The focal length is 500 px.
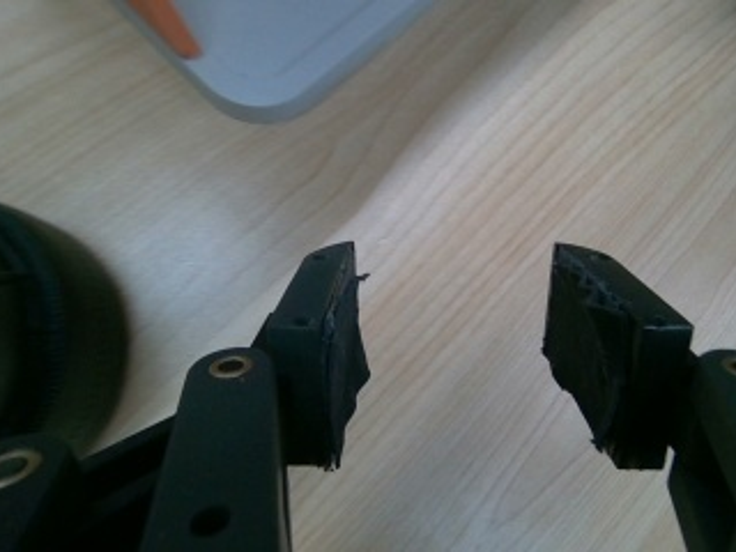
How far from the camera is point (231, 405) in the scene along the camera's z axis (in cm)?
6.5

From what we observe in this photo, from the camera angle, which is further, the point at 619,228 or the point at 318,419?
the point at 619,228

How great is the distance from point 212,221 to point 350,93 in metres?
0.07

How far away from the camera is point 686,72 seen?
0.658ft

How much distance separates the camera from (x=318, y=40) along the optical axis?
0.17 metres

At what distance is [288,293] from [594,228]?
5.55 inches

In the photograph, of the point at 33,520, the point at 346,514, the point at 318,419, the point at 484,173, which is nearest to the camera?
the point at 33,520

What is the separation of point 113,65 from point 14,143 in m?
0.04

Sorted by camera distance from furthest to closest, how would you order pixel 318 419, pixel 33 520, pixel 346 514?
1. pixel 346 514
2. pixel 318 419
3. pixel 33 520

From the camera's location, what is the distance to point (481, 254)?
0.576 feet

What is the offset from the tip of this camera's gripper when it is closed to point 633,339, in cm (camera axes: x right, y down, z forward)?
(2.1, 0.3, -4.0)

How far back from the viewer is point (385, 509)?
15.8cm

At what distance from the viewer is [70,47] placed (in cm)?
16.6

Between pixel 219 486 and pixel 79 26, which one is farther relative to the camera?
pixel 79 26

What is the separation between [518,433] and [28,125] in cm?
18.6

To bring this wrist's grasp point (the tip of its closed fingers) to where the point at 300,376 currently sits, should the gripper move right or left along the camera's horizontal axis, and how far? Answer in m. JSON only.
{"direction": "left", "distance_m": 0.029}

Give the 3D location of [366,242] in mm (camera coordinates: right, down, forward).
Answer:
(0, -11, 170)

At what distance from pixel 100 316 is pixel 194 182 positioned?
0.05 meters

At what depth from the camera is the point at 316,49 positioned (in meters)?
0.17

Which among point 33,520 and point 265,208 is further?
point 265,208

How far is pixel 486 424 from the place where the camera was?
0.545 ft

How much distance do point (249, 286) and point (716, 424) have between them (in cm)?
13.3

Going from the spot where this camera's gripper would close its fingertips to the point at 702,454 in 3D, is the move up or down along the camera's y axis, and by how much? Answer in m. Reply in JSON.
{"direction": "down", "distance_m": 0.018}

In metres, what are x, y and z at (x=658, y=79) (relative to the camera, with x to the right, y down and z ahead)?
(0.121, -0.082, 0.198)

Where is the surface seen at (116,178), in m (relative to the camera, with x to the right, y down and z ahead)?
(-0.079, -0.031, 0.162)

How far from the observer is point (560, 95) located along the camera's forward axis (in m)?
0.19

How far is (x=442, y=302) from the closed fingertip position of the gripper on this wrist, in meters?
0.06
